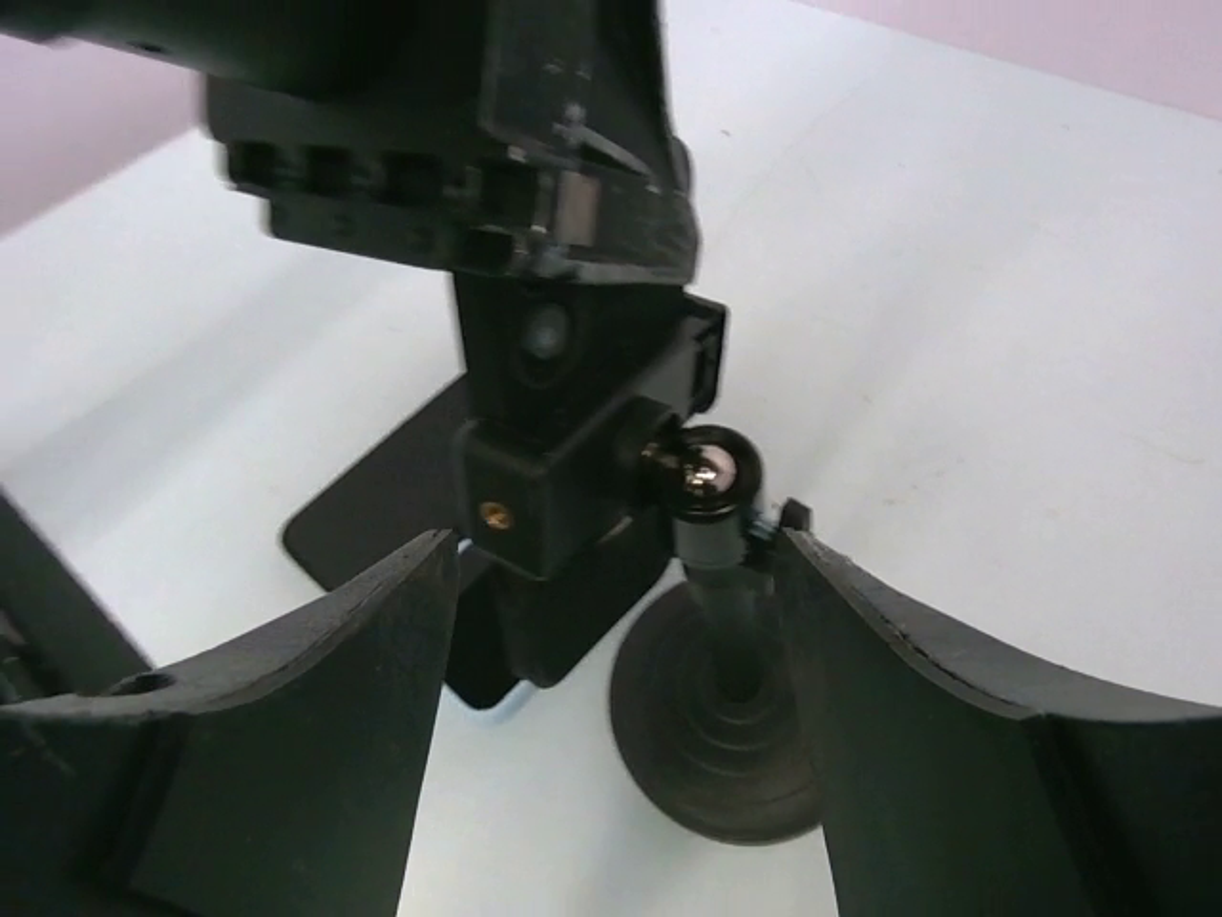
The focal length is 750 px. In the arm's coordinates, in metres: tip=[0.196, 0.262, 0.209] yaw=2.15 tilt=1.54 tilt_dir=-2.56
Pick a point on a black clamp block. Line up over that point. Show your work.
Black clamp block: pixel (573, 501)
Where the gripper would land: (667, 790)
Error right in the picture ≈ -0.009 m
Error up in the picture ≈ 0.015 m
Picture right, in the arm's axes = (cos(yaw), sin(yaw)) = (cos(2.15), sin(2.15)) = (-0.547, 0.837)
Picture up, in the arm's axes = (-sin(yaw), cos(yaw)) = (-0.837, -0.547)
Move = error right · picture right + error up · picture up = -0.009 · (-0.547, 0.837) + 0.015 · (-0.837, -0.547) = (-0.008, -0.016) m
Goal = tip + move = (0.196, 0.262) + (-0.008, -0.016) = (0.188, 0.246) m
Distance to move = √((-0.008)² + (-0.016)²) = 0.018 m
Lined up already (within 0.02 m)? 0.018 < 0.02, so yes
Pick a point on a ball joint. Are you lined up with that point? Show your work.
Ball joint: pixel (711, 474)
Where the gripper would land: (667, 790)
Error right in the picture ≈ 0.021 m
Error up in the picture ≈ 0.022 m
Picture right, in the arm's axes = (cos(yaw), sin(yaw)) = (cos(2.15), sin(2.15)) = (-0.547, 0.837)
Picture up, in the arm's axes = (-sin(yaw), cos(yaw)) = (-0.837, -0.547)
Move = error right · picture right + error up · picture up = 0.021 · (-0.547, 0.837) + 0.022 · (-0.837, -0.547) = (-0.030, 0.006) m
Goal = tip + move = (0.196, 0.262) + (-0.030, 0.006) = (0.166, 0.268) m
Distance to move = √((-0.030)² + 0.006²) = 0.031 m
Lined up (within 0.02 m)? 0.031 ≥ 0.02, so no
